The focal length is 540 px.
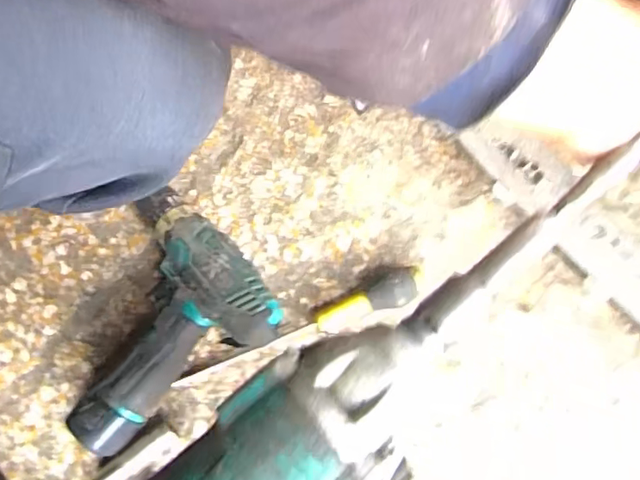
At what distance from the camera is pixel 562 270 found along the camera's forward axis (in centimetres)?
52.3

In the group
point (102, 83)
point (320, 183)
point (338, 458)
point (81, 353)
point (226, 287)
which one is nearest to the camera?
point (338, 458)

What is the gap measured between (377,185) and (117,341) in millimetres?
295

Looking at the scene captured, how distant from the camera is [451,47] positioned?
195 mm

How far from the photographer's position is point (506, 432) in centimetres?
47.1

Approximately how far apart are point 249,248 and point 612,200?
371 mm

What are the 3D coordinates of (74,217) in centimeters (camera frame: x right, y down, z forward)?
(-24.5, -2.3, 53.8)

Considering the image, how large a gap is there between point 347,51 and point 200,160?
1.277ft

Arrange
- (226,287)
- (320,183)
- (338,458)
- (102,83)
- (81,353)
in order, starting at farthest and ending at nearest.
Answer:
(320,183) → (81,353) → (226,287) → (102,83) → (338,458)

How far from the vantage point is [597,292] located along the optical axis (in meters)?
0.512

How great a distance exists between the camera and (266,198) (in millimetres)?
548

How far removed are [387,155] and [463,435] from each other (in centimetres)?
28.1

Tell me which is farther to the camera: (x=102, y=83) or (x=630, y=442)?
(x=630, y=442)

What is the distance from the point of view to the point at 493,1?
0.611 feet

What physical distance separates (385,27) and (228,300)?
1.012 ft

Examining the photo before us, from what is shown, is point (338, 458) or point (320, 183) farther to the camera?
point (320, 183)

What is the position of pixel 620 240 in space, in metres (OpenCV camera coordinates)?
(0.296, 0.000, 0.533)

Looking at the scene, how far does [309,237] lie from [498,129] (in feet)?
0.744

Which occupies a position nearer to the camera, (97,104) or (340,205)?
(97,104)

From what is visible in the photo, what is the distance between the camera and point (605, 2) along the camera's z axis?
20.3cm

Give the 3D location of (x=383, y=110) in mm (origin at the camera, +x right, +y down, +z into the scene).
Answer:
(69, -140, 583)

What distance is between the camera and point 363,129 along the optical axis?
573 millimetres

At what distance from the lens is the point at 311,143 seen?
0.568 metres
